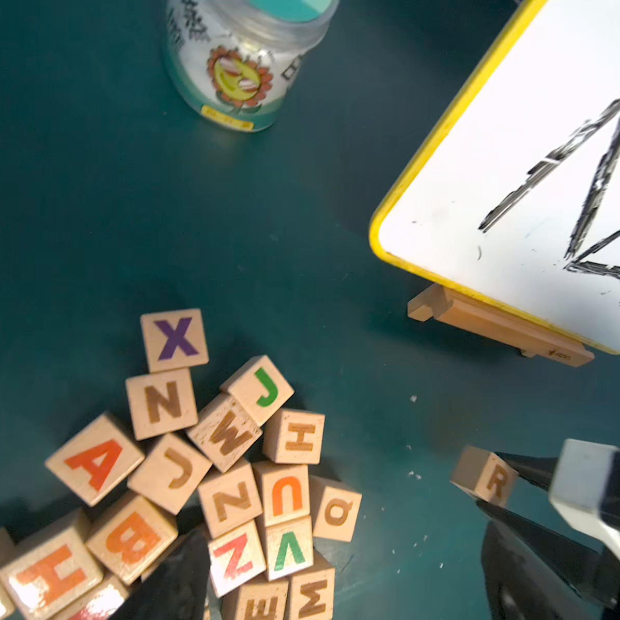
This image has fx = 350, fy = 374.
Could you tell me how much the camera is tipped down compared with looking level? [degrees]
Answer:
65°.
